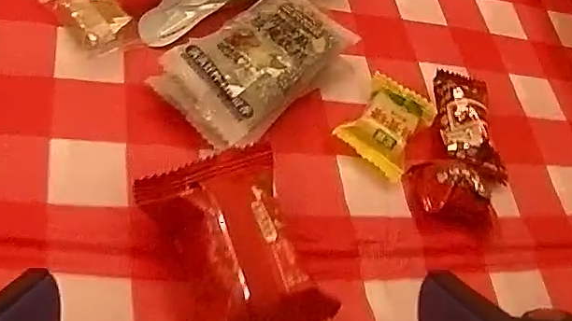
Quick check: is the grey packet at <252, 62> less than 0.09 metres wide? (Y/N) Y
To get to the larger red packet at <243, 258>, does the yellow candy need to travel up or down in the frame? down
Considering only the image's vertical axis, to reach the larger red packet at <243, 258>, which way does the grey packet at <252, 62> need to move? down
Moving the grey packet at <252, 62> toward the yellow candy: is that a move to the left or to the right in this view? right
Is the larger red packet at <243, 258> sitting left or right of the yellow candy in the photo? left
